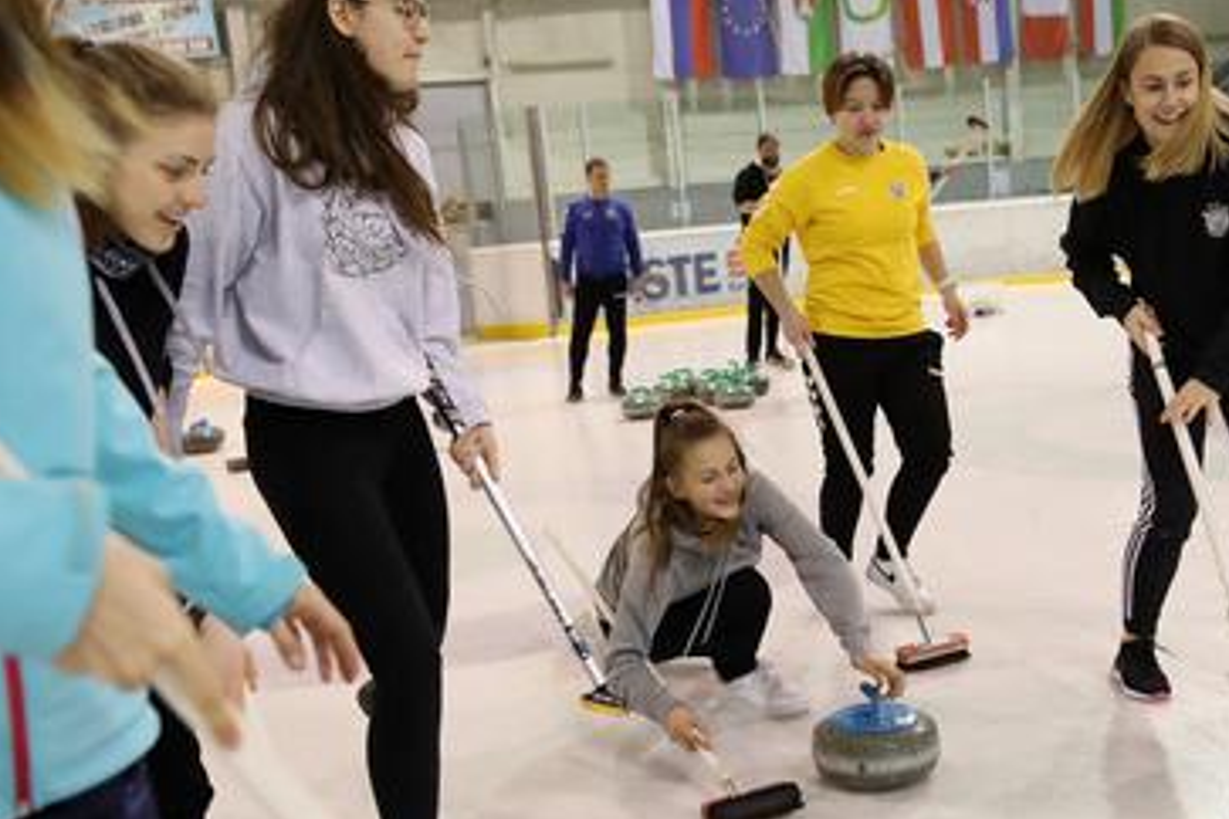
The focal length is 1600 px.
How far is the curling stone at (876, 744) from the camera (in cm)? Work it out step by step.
Endpoints: (811, 738), (940, 738)
Real span ≈ 24.7 cm
Span in pixels = 940 - 811 = 129 px
Depth = focal length * real span / span in pixels = 1600 * 24.7 / 129 = 306.4 cm
